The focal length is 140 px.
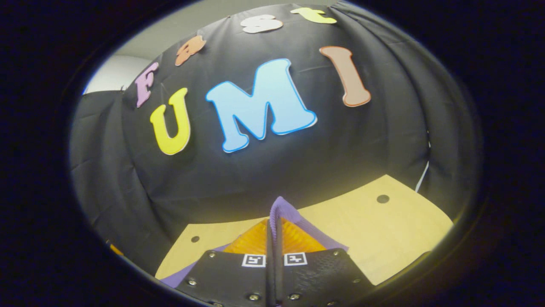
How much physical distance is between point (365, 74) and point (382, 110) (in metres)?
0.17

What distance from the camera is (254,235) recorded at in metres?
0.10

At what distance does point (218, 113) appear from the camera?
1.477ft

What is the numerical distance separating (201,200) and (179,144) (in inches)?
11.98

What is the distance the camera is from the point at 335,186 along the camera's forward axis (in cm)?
48.5

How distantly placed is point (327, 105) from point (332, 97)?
3.9 centimetres

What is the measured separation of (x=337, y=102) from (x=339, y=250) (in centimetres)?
46.2

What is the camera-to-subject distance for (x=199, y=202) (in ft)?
1.81

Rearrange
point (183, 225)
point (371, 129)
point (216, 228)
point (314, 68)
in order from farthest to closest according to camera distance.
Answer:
point (183, 225) → point (216, 228) → point (371, 129) → point (314, 68)

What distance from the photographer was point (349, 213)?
38.6 centimetres

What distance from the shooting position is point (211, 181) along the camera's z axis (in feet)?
1.69

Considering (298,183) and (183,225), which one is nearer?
(298,183)

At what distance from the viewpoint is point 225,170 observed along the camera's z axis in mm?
494

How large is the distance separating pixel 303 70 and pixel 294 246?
501 mm

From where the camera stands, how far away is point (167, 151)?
49.6 cm

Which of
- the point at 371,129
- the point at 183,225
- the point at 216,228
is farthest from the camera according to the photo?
the point at 183,225

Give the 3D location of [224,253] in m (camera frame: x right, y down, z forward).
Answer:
(-0.030, 0.068, 0.060)

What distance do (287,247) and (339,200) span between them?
0.49m

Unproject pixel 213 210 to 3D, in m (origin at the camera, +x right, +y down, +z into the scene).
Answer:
(-0.285, 0.285, 0.556)

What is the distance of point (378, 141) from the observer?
424 millimetres

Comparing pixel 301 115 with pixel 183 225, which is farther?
pixel 183 225

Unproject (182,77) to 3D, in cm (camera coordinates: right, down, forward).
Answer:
(-42.8, -42.5, 42.9)

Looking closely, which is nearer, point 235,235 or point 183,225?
point 235,235
